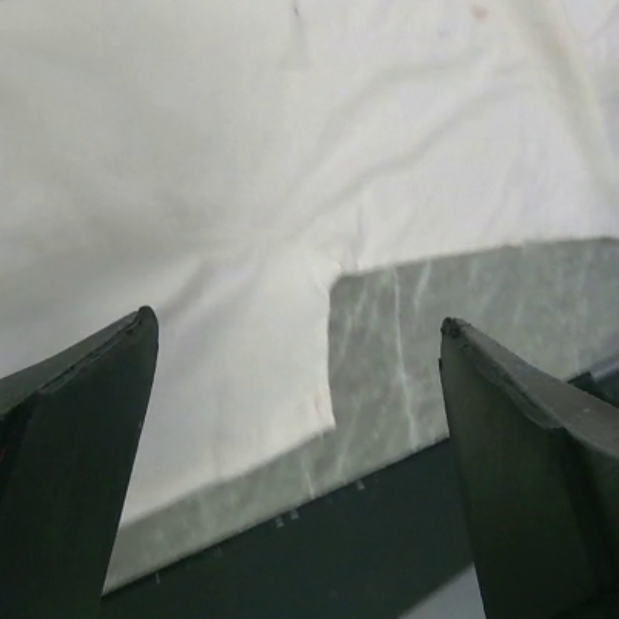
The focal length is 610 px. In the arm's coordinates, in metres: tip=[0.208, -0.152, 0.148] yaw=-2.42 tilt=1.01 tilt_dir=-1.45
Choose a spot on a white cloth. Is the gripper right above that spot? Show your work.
White cloth: at (191, 100)
Going straight down, the gripper lands at: (88, 272)
Offset right in the image: about 0.047 m
Offset up in the image: about 0.075 m
Image right, in the arm's axes = (cos(yaw), sin(yaw)) = (cos(-2.42), sin(-2.42)) = (-0.751, -0.661)
Image up, in the arm's axes = (-sin(yaw), cos(yaw)) = (0.661, -0.751)
Move = offset right * image right + offset up * image up = 0.047 * (-0.751, -0.661) + 0.075 * (0.661, -0.751) = (0.014, -0.087) m
New position = tip + move = (0.208, -0.152) + (0.014, -0.087) = (0.222, -0.239) m
Distance to move = sqrt(0.014^2 + (-0.087)^2) = 0.088 m
Lined up (within 0.02 m)? 0.088 >= 0.02, so no
